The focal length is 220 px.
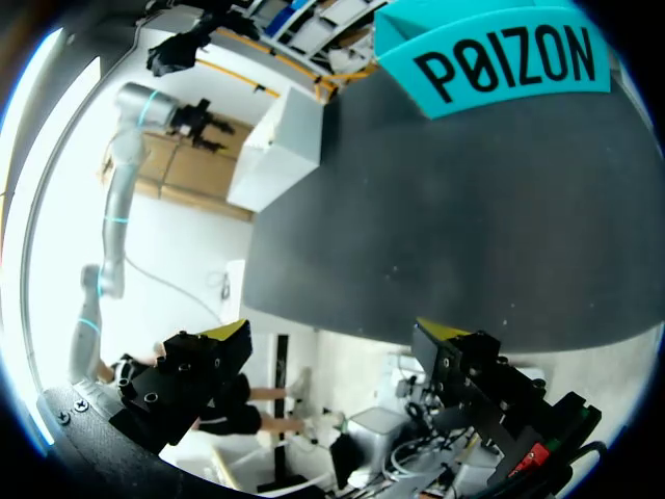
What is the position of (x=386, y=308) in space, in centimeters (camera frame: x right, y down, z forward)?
(7.9, 9.4, 31.8)

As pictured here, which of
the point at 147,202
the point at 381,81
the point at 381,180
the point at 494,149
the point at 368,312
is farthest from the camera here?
the point at 147,202

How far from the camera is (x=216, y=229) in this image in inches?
58.01

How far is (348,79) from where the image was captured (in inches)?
76.34

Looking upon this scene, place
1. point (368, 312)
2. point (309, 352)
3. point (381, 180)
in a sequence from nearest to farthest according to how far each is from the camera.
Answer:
point (368, 312) → point (381, 180) → point (309, 352)

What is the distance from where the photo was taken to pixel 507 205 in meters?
0.21

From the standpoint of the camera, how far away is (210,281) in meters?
1.41

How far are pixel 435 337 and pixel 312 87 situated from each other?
2.52 meters

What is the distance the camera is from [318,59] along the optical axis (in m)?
1.82

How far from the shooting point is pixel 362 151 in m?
0.45

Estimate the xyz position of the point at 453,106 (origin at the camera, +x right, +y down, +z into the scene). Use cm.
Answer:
(19.8, -23.0, 27.0)

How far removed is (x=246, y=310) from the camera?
1.20m

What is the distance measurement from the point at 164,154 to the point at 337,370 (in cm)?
194.1

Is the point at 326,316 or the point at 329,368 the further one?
the point at 329,368

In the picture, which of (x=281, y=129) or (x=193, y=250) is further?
(x=193, y=250)

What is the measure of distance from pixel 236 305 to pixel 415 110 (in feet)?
4.26

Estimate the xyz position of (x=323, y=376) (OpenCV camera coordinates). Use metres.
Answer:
(-0.073, 0.946, 1.394)

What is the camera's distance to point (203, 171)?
130.8 cm

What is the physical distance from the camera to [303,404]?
146.1 cm

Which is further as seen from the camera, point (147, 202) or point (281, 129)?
point (147, 202)

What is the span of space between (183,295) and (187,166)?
0.91 m

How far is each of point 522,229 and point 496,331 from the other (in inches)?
4.89

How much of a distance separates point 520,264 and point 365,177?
0.32 metres
